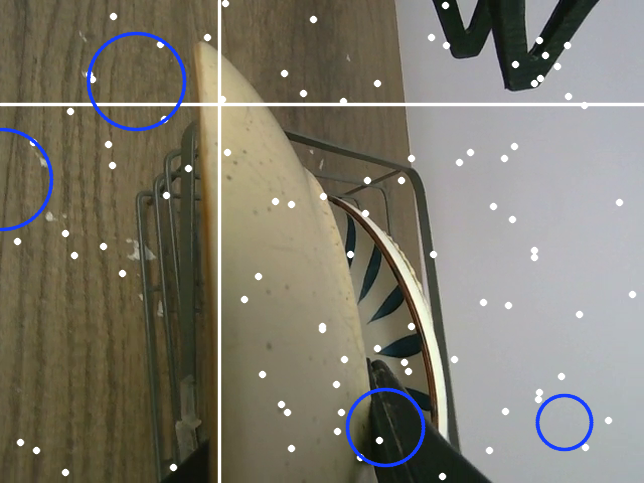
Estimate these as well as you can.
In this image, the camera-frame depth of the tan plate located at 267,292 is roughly 64mm.
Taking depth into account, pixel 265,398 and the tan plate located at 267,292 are 16mm apart.
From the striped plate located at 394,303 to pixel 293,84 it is 326mm.
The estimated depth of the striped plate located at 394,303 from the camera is 179mm.
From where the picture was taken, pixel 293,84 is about 428mm away.
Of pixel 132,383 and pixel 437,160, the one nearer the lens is pixel 132,383.
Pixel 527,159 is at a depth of 527mm.
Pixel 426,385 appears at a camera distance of 160mm.
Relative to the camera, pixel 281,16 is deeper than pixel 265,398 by 372mm.
